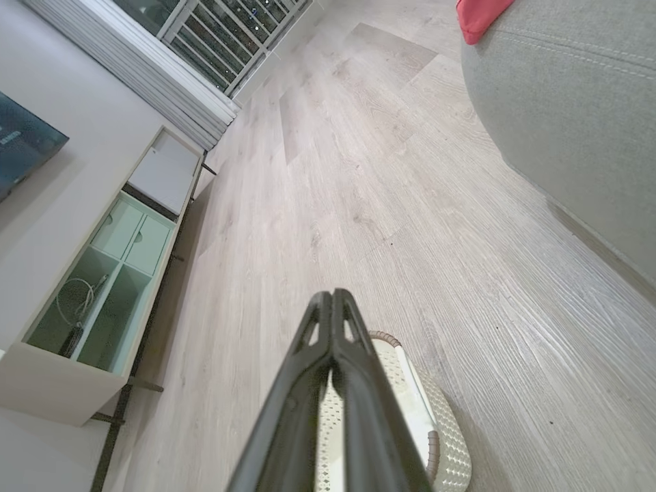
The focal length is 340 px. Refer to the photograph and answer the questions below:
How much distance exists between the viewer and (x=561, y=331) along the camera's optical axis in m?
0.464

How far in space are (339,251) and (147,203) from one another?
1.430m

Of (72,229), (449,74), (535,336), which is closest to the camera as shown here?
(535,336)

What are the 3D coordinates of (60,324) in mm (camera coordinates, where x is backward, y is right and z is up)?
(-1414, -1123, -330)

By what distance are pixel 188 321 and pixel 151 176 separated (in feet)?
3.424

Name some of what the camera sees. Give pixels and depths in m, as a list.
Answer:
- low white media cabinet (97,294): 1.447 m
- basket (439,437): 0.373 m

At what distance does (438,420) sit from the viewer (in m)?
0.395

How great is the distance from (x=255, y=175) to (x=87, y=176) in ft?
3.769

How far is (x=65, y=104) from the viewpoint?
2.466 metres

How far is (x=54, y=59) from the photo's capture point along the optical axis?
274.1 cm

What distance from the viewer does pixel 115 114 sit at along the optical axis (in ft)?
9.471

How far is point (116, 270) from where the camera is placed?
1507 millimetres

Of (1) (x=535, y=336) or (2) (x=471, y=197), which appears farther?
(2) (x=471, y=197)

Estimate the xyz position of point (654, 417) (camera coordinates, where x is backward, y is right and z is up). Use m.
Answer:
(-0.353, 0.354, -0.185)

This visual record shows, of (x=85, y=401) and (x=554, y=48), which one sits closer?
(x=554, y=48)

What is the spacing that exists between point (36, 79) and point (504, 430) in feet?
11.139

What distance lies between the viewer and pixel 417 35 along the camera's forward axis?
1.378 m

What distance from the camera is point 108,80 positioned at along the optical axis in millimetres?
3168
